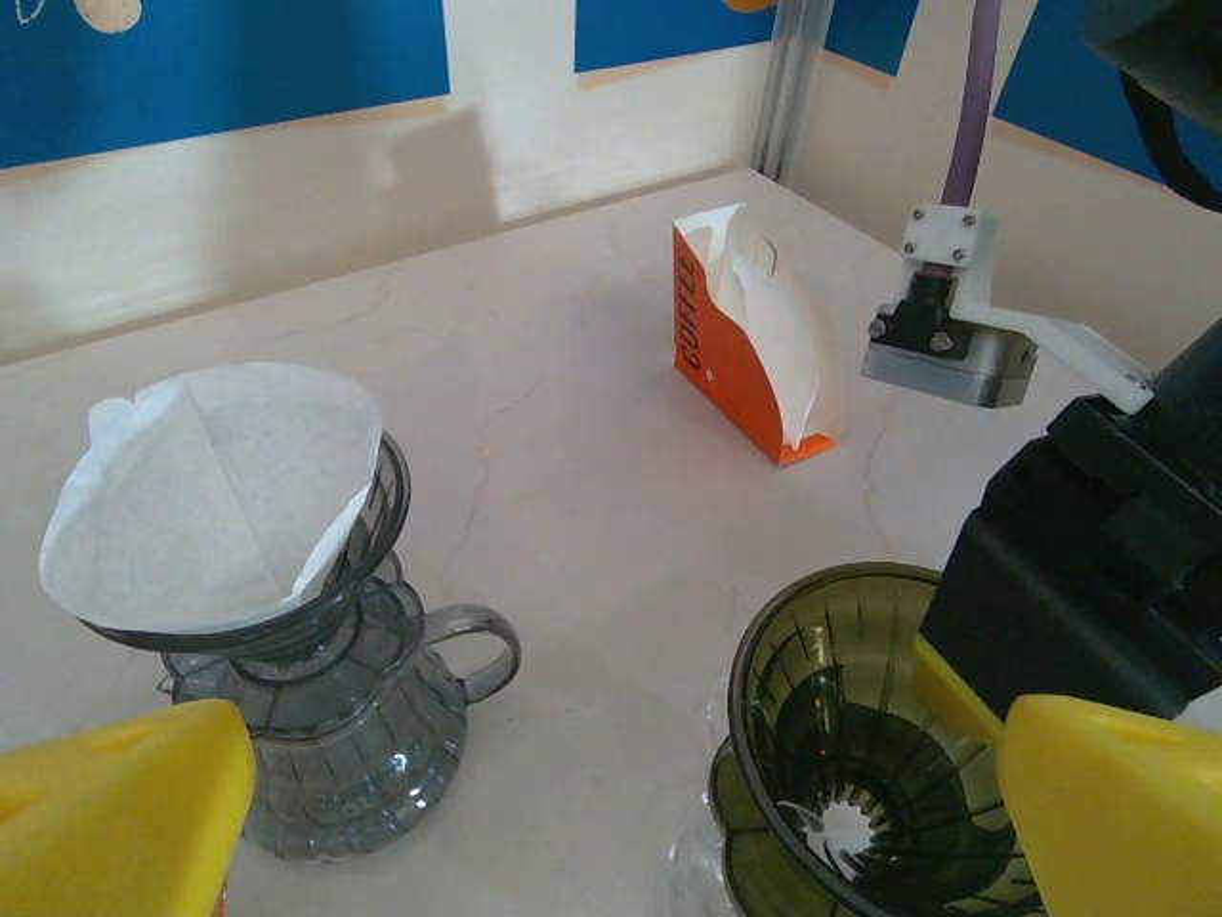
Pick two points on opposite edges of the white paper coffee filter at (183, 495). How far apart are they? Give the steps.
Physical span: about 8.6 cm
Edge pixels: (63, 487), (362, 508)
Span in the image = sqrt((362 - 63)^2 + (508 - 487)^2) = 300 px
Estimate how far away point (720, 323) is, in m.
0.490
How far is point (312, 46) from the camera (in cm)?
55.3
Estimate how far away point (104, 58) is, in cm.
48.8
